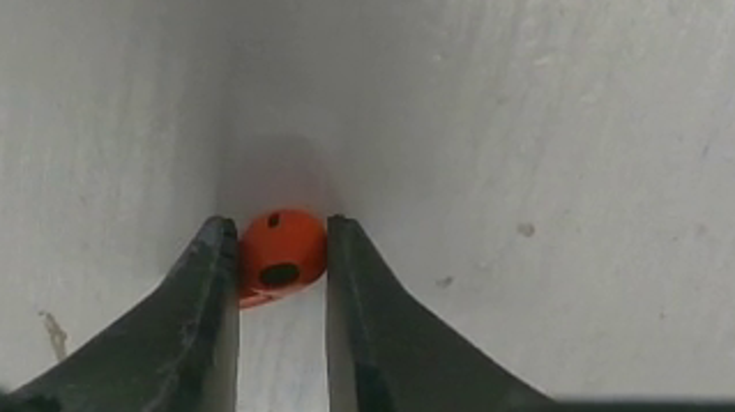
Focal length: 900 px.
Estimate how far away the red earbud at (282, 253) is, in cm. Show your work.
True span ≈ 1.4 cm
Opposite edges: (282, 210), (282, 295)
Span in the image = 295 - 210 = 85 px
Distance = focal length * true span / span in the image = 900 * 1.4 / 85 = 14.8 cm
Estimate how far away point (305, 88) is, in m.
0.143
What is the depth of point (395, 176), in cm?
14.8
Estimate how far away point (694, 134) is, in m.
0.144
